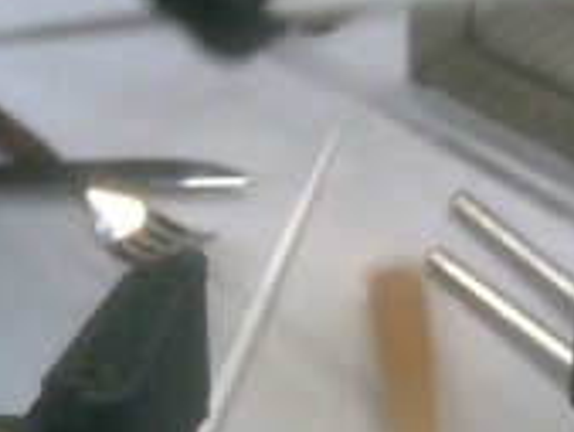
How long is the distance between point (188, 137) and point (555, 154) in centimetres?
14.7

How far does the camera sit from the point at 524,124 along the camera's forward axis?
0.280m

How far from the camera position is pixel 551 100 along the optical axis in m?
0.264

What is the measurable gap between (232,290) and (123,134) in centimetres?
10.0

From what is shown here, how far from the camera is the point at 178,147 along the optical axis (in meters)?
0.306

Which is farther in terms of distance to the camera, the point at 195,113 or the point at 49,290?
the point at 195,113

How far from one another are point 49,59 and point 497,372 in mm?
254

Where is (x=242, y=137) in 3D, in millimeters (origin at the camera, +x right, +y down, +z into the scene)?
(-18, -32, 307)

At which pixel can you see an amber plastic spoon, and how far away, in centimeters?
(405, 358), 21.4 centimeters

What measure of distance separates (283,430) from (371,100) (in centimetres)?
15.4

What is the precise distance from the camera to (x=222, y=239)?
0.886ft

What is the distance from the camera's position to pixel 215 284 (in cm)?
25.7

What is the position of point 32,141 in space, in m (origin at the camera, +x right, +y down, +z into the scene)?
(-0.104, -0.030, 0.310)

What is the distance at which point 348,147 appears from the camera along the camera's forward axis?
29.6cm

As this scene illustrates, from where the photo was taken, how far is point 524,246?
0.819 feet

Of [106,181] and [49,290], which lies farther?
[106,181]

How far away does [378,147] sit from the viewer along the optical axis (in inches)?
11.58

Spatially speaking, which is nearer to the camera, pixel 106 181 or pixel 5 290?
pixel 5 290
